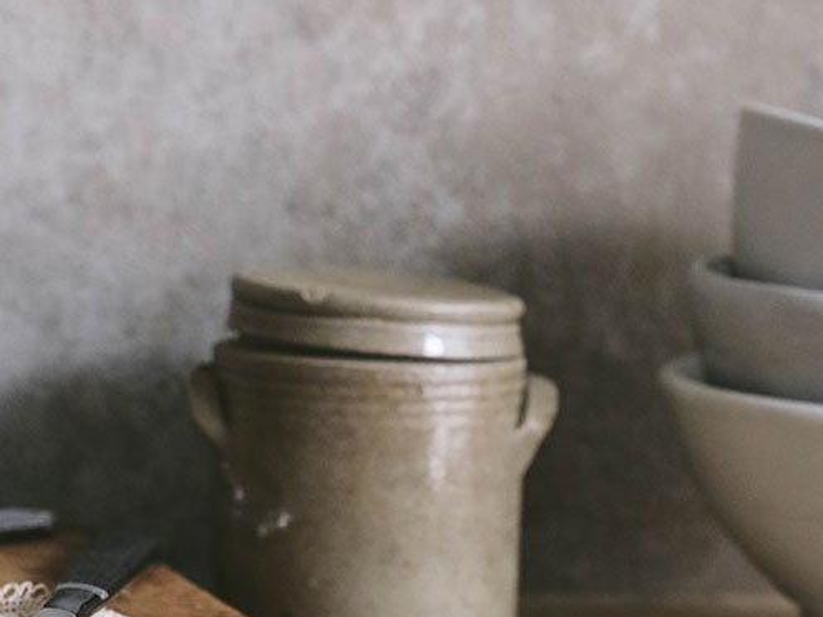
> Camera distance of the crock lid located at (x=375, y=312) in metres?
1.20 m
> Camera distance of the cream colored stoneware jar located at (x=374, y=466) in metres?
1.20 m
> Camera distance of the surface at (x=651, y=15) in metres?
1.43 m
> Camera distance of the surface at (x=170, y=304) in metres?
1.37 m
> Camera distance of the surface at (x=455, y=113) in metres?
1.40 m
> Camera distance of the surface at (x=501, y=410) in metres?
1.22 m
> How far is the crock lid located at (x=375, y=312) away from the cream colored stoneware jar located at (x=374, y=466) in metres?
0.06 m
